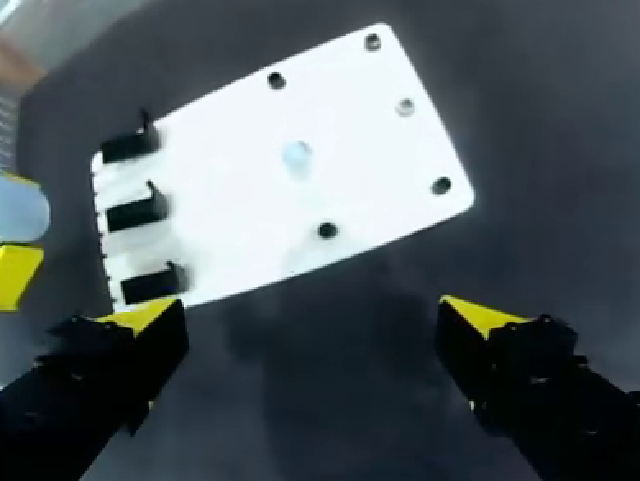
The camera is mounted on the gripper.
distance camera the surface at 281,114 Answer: ~24.3 centimetres
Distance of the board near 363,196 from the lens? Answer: ~22.7 centimetres
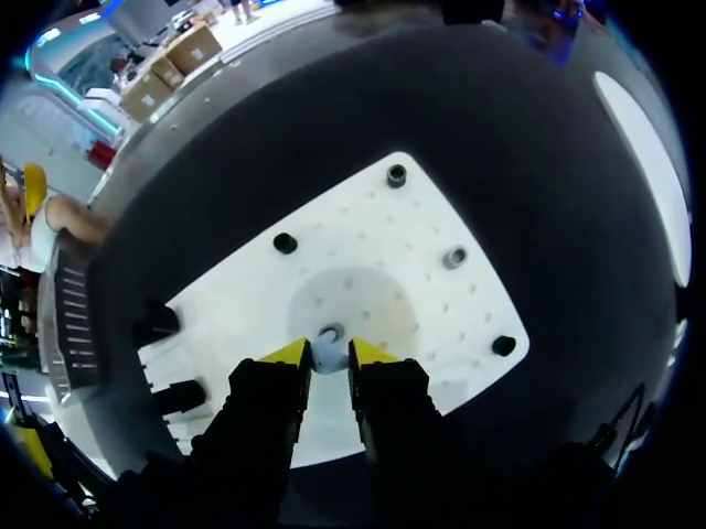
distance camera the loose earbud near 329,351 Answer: ~9.6 centimetres
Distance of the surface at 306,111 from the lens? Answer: ~18.0 centimetres
